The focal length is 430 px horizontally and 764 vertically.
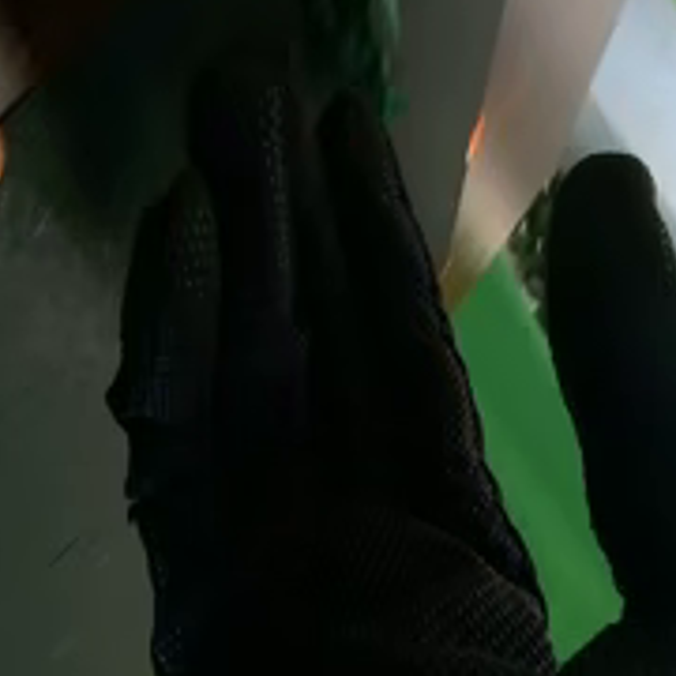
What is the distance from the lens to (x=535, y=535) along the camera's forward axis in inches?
46.64

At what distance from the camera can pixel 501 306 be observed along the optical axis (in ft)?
4.329

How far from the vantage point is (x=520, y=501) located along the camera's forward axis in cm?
120.1

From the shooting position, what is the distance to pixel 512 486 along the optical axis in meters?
1.207
